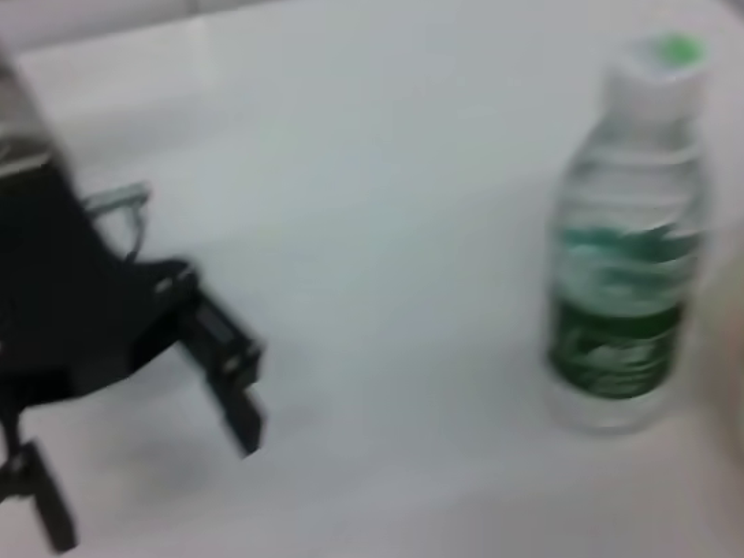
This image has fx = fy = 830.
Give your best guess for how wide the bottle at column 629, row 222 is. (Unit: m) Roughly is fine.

Maybe 0.05 metres.

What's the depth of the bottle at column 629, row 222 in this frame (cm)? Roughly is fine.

Depth: 30 centimetres.

